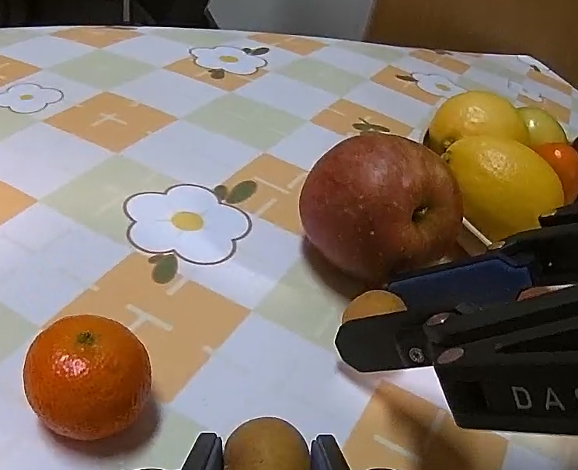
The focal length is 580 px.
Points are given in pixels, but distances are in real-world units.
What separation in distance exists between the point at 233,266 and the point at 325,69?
25.3 centimetres

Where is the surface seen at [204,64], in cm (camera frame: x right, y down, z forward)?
(-5.8, -12.2, 39.9)

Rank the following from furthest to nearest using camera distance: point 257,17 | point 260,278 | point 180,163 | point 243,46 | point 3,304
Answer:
point 257,17 > point 243,46 > point 180,163 > point 260,278 > point 3,304

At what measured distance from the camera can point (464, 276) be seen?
0.647 feet

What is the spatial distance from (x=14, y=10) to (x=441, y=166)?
1.055 metres

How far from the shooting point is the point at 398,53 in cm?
52.3

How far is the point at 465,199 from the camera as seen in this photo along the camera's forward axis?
0.254m

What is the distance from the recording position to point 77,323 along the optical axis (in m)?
0.156

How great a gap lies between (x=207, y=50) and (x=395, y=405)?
31.8 cm

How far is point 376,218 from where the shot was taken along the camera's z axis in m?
0.211

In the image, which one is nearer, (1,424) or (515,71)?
(1,424)

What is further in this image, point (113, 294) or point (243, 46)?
point (243, 46)

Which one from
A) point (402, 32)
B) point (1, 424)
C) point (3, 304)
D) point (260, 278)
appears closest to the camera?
point (1, 424)

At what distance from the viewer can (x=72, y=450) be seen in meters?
0.155

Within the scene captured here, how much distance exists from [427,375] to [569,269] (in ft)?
0.223

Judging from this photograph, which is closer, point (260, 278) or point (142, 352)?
point (142, 352)

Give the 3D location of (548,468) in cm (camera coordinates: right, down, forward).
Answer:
(9.7, 8.3, 18.7)

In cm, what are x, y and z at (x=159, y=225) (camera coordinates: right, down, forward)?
(-5.5, -0.5, 24.7)

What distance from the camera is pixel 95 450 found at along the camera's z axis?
0.517 ft

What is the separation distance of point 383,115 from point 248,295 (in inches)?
8.38

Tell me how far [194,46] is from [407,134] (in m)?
0.174

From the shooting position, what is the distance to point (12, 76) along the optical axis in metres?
0.335

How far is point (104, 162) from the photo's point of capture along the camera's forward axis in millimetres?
275
